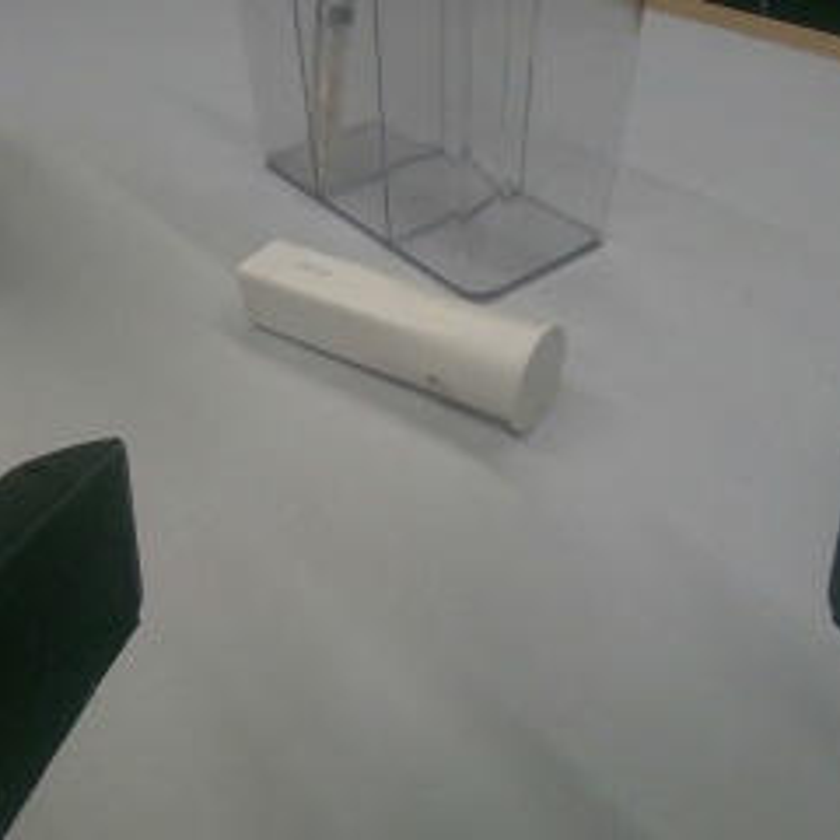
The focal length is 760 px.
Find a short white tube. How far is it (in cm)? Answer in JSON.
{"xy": [421, 337], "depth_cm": 18.2}
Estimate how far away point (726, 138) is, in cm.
30.5
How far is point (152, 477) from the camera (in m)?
0.178
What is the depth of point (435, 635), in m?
0.147
